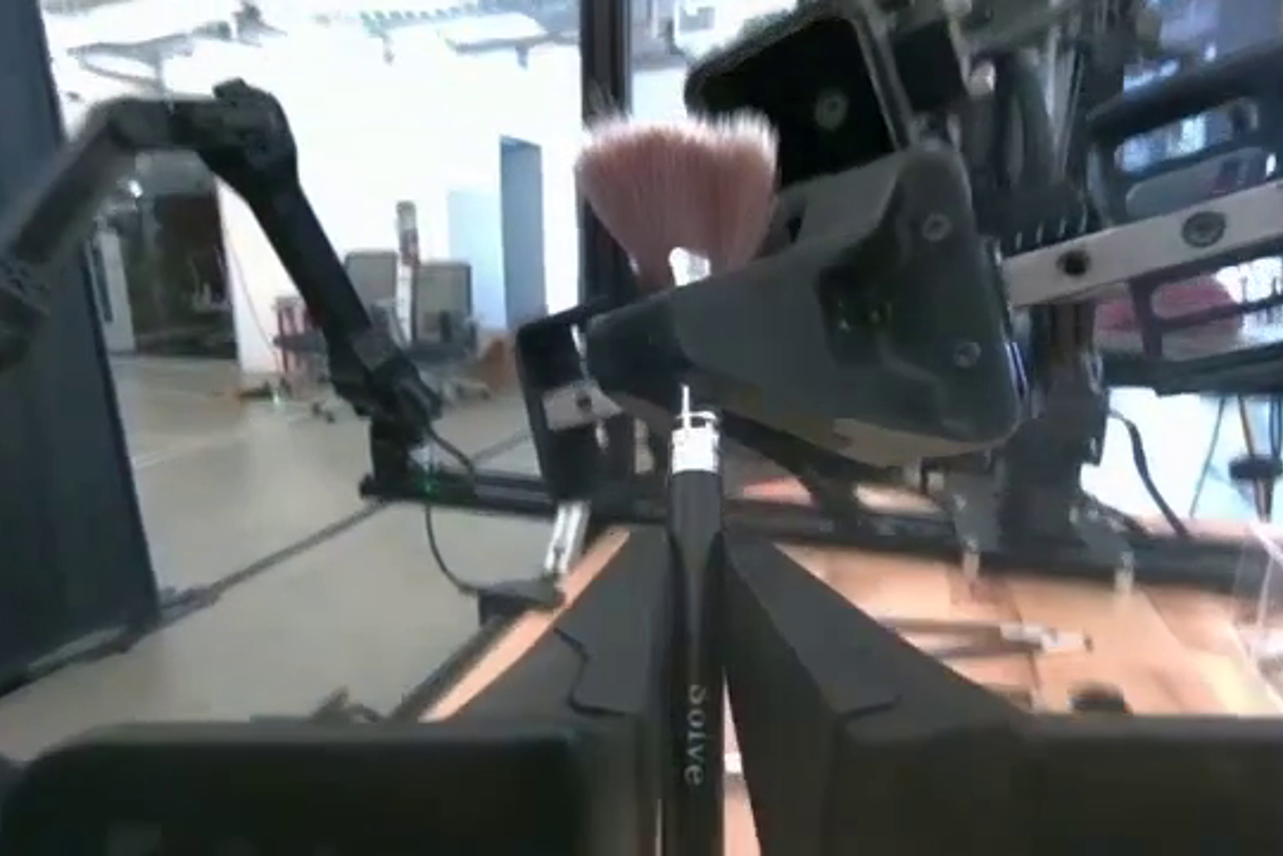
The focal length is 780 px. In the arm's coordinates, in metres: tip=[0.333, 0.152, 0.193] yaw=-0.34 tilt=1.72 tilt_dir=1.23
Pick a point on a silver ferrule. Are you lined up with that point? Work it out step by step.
Silver ferrule: pixel (690, 445)
Going straight down, the gripper lands at: (697, 565)
Error right in the image ≈ -0.001 m
Error up in the image ≈ 0.005 m
Image right, in the arm's axes = (cos(yaw), sin(yaw)) = (cos(-0.34), sin(-0.34)) = (0.943, -0.333)
Image up, in the arm's axes = (-sin(yaw), cos(yaw)) = (0.333, 0.943)
Move = error right × image right + error up × image up = -0.001 × (0.943, -0.333) + 0.005 × (0.333, 0.943) = (0.001, 0.005) m
Goal = tip + move = (0.333, 0.152) + (0.001, 0.005) = (0.334, 0.157) m
Distance to move = √(0.001² + 0.005²) = 0.005 m
Lined up (within 0.02 m)? 0.005 < 0.02, so yes
